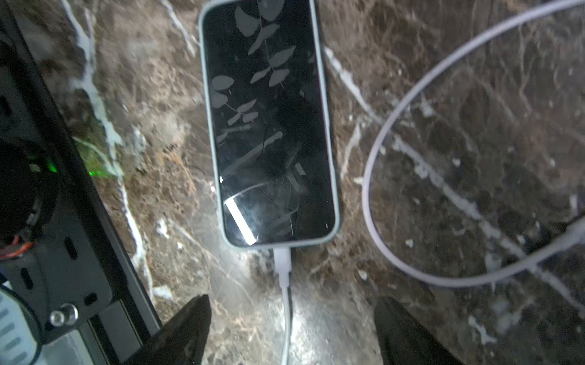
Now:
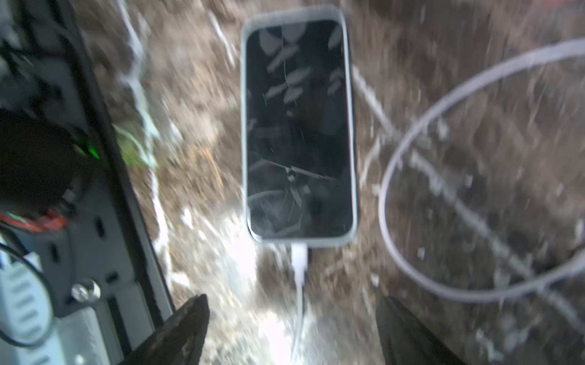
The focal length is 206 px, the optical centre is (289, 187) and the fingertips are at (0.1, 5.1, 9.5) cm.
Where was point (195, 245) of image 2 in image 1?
[174, 256]
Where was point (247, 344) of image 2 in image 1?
[238, 351]
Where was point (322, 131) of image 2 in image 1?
[295, 122]
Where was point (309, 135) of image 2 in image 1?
[281, 128]
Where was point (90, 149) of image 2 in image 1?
[49, 166]
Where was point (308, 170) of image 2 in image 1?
[284, 166]
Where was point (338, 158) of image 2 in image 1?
[315, 150]
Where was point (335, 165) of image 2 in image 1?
[312, 159]
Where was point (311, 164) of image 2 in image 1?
[286, 159]
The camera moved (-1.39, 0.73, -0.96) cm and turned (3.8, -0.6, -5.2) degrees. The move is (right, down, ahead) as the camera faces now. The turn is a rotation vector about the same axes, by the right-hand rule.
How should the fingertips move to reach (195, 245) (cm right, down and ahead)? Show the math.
In image 1: (174, 256)
Lens distortion: small
Corrected for the turn = (174, 256) rotated by (-3.8, 0.6, 5.2) degrees = (168, 260)
Shift in x = 168 − 195 = -27 px
Pixels from centre = 168 − 289 = -121 px
Depth = (focal length × move right − pixels from centre × move ahead) ÷ shift = (206 × (-1.39) − (-121) × (-0.96)) ÷ (-27) = (-286.34 − 116.16) ÷ (-27) = -402.5 ÷ (-27) = 14.9 cm
Right of the camera ≈ -6.8 cm
Down from the camera ≈ 4.0 cm
Offset = (right, down, depth) − fingertips = (-6.8, 4.0, 14.9) − (0.1, 5.1, 9.5) = (-6.9, -1.1, 5.4) cm
Between the fingers? no
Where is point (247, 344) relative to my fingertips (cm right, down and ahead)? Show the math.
In image 1: (238, 351)
Lens distortion: small
Corrected for the turn = (238, 351) rotated by (-3.8, 0.6, 5.2) degrees = (221, 368)
Shift in x = 221 − 247 = -26 px
Pixels from centre = 221 − 289 = -68 px
Depth = (focal length × move right − pixels from centre × move ahead) ÷ shift = (206 × (-1.39) − (-68) × (-0.96)) ÷ (-26) = (-286.34 − 65.28) ÷ (-26) = -351.62 ÷ (-26) = 13.5 cm
Right of the camera ≈ -2.7 cm
Down from the camera ≈ 9.7 cm
Offset = (right, down, depth) − fingertips = (-2.7, 9.7, 13.5) − (0.1, 5.1, 9.5) = (-2.8, 4.6, 4.0) cm
Between the fingers? no
